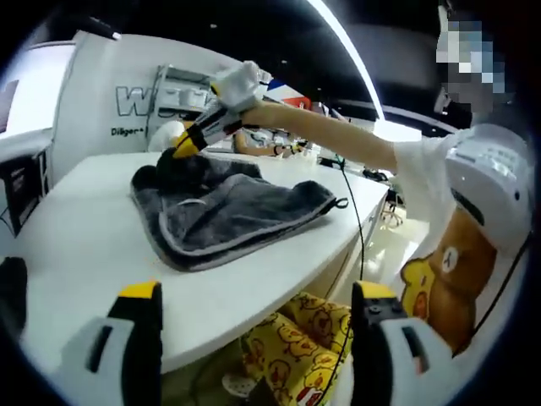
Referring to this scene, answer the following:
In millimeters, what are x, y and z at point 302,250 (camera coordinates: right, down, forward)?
(49, 63, 231)

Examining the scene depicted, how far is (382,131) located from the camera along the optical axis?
5234mm

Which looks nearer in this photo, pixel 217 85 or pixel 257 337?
pixel 217 85

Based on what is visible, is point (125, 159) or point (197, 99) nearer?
point (125, 159)

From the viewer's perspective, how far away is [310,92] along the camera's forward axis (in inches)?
190.27

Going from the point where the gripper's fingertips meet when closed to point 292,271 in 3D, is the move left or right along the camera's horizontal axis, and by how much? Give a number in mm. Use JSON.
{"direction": "right", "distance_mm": 33}

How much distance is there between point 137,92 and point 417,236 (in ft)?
18.662

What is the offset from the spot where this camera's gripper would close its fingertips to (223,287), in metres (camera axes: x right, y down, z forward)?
(-0.036, 0.026, 0.023)

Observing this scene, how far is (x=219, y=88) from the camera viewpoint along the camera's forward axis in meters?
0.224

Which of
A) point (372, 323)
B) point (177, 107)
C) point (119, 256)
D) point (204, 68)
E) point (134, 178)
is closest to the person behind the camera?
point (372, 323)

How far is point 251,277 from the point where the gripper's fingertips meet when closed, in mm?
51

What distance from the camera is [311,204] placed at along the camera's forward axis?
337 millimetres

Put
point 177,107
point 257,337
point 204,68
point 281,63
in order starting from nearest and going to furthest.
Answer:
point 257,337 < point 177,107 < point 204,68 < point 281,63

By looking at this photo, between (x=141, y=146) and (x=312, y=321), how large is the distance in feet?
10.253

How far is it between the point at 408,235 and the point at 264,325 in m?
3.599

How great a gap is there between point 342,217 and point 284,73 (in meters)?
4.800

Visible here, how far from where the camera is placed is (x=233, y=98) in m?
0.238

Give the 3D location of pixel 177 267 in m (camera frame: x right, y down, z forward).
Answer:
(-0.088, 0.064, 0.156)

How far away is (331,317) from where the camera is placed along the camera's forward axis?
384mm

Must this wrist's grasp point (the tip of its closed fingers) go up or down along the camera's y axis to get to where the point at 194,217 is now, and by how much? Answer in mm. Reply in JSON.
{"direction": "up", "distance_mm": 31}

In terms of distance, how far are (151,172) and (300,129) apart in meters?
0.308

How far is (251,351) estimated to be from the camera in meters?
0.321

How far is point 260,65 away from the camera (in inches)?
130.36

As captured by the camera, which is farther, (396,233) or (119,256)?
(396,233)

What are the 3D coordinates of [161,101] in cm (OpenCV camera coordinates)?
(-142.1, -139.4, 184.5)

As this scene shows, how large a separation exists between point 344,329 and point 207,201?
451 mm

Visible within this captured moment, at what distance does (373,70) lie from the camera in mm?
2679
